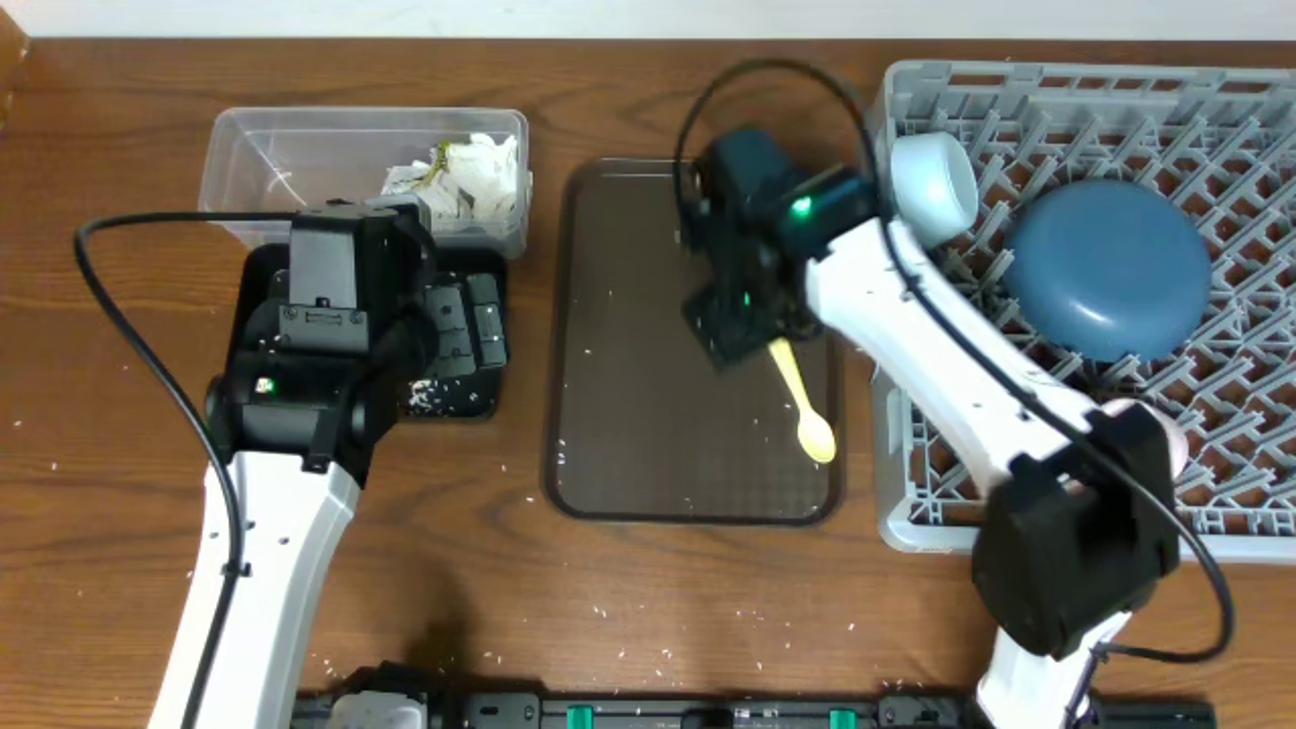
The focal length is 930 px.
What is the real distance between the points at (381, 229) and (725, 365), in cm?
32.5
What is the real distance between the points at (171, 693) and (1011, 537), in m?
0.399
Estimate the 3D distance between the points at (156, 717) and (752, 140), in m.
0.489
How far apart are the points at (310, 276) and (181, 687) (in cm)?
21.9
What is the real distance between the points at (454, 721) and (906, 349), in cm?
47.0
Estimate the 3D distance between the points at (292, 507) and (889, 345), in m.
0.331
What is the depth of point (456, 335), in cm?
64.5
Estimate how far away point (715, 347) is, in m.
0.760
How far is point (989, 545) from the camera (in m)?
0.485
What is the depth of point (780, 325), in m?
0.729
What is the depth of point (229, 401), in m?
0.473
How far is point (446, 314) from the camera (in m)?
0.642
